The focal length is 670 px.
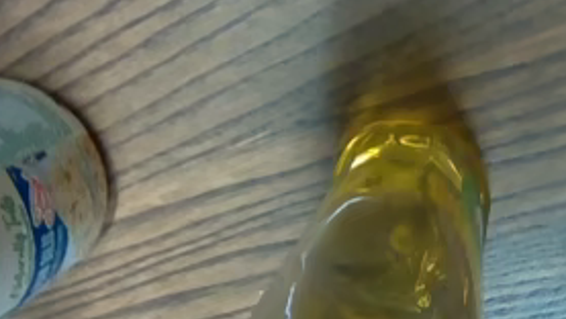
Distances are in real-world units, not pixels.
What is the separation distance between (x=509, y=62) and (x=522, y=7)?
1.5 cm

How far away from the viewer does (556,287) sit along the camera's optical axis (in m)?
0.19

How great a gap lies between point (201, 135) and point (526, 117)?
98 millimetres

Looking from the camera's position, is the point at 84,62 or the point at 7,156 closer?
the point at 7,156

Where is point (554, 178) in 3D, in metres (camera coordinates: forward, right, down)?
(0.182, 0.078, 0.006)

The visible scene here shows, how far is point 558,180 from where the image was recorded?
18.1 cm

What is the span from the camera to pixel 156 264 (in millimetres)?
228

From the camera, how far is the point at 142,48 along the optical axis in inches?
8.11

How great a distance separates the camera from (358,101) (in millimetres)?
191

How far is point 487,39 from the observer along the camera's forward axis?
6.92 inches

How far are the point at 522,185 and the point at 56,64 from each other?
146 millimetres

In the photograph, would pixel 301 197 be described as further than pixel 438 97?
Yes

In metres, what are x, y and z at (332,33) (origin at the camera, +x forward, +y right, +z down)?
(0.188, 0.015, -0.036)

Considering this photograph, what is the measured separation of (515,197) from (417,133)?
0.119ft

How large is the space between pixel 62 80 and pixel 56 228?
50 millimetres

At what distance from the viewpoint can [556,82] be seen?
0.570ft

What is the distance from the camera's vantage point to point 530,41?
173 millimetres

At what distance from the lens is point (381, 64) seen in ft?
0.61

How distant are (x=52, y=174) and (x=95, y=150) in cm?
2.5

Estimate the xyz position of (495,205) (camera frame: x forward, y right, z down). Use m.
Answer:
(0.189, 0.063, 0.014)
